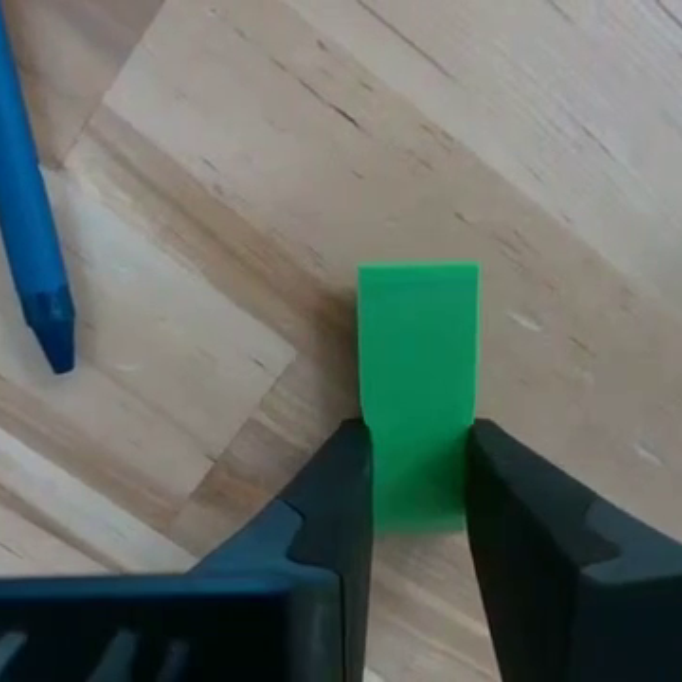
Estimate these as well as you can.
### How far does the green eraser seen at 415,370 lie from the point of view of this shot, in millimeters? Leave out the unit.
91

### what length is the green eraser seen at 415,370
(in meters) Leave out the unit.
0.04

